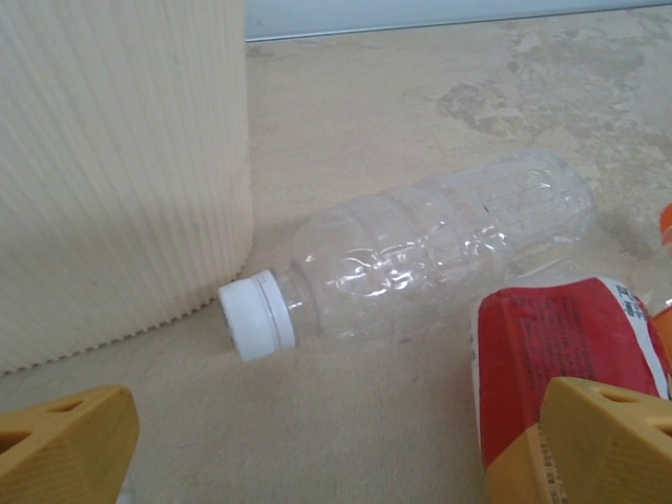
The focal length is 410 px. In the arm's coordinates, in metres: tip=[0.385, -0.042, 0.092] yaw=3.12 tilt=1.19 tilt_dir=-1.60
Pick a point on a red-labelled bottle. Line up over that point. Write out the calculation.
Red-labelled bottle: pixel (562, 336)
Spot straight below the gripper: (328, 480)
Offset right in the picture ~ 0.070 m
Offset up in the picture ~ 0.028 m
Picture right, in the arm's axes = (cos(yaw), sin(yaw)) = (cos(3.12), sin(3.12)) = (-1.000, 0.022)
Picture up, in the arm's axes = (-sin(yaw), cos(yaw)) = (-0.022, -1.000)
Move = offset right * picture right + offset up * picture up = 0.070 * (-1.000, 0.022) + 0.028 * (-0.022, -1.000) = (-0.071, -0.026) m
Target = tip + move = (0.385, -0.042) + (-0.071, -0.026) = (0.314, -0.068) m
Distance to move = sqrt((-0.071)**2 + (-0.026)**2) = 0.076 m
Lined up already (within 0.02 m)? 0.076 >= 0.02, so no
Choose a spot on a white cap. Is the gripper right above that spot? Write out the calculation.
White cap: pixel (258, 315)
Spot straight below the gripper: (328, 480)
Offset right in the picture ~ -0.027 m
Offset up in the picture ~ 0.041 m
Picture right, in the arm's axes = (cos(yaw), sin(yaw)) = (cos(3.12), sin(3.12)) = (-1.000, 0.022)
Picture up, in the arm's axes = (-sin(yaw), cos(yaw)) = (-0.022, -1.000)
Move = offset right * picture right + offset up * picture up = -0.027 * (-1.000, 0.022) + 0.041 * (-0.022, -1.000) = (0.026, -0.042) m
Target = tip + move = (0.385, -0.042) + (0.026, -0.042) = (0.411, -0.084) m
Distance to move = sqrt(0.026**2 + (-0.042)**2) = 0.049 m
Lined up (within 0.02 m)? 0.049 >= 0.02, so no
